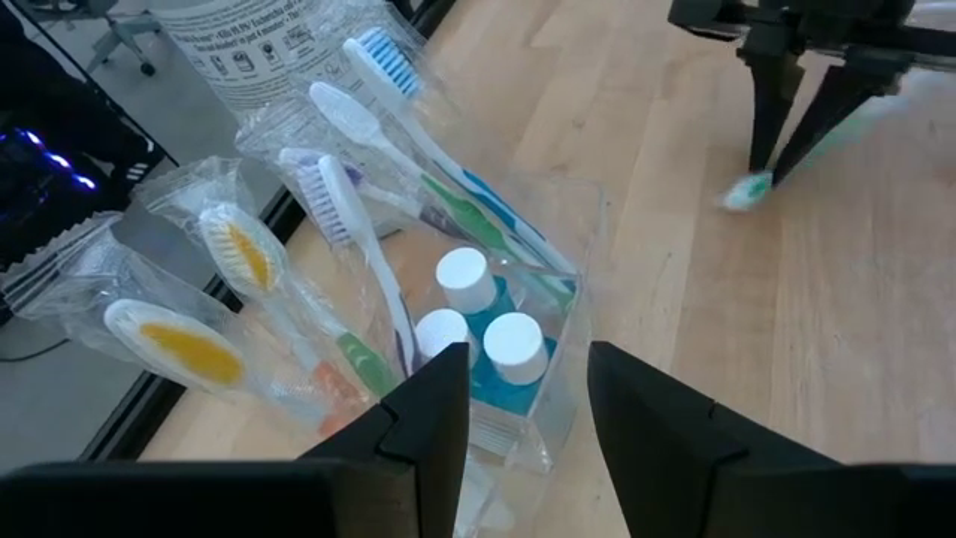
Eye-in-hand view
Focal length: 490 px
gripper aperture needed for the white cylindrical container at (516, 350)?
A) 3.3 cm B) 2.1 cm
B) 2.1 cm
